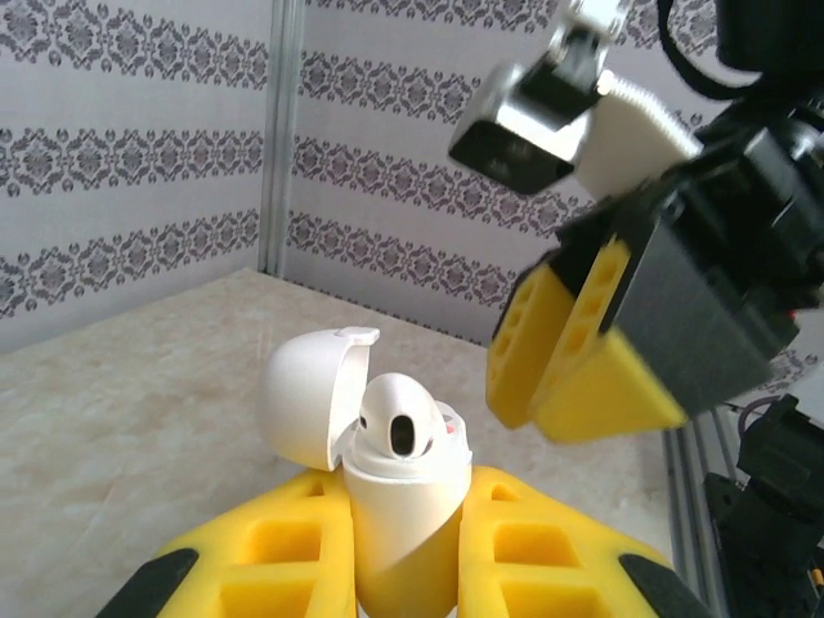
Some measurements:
Report the vector from the camera to the lid as three numbers in mm, with axes x right, y up, z backward.
(-14, -10, -78)
Taking the camera as the origin, where is the white earbud? Express it as x, y, z in mm along x right, y up, z backward.
(0, -16, -75)
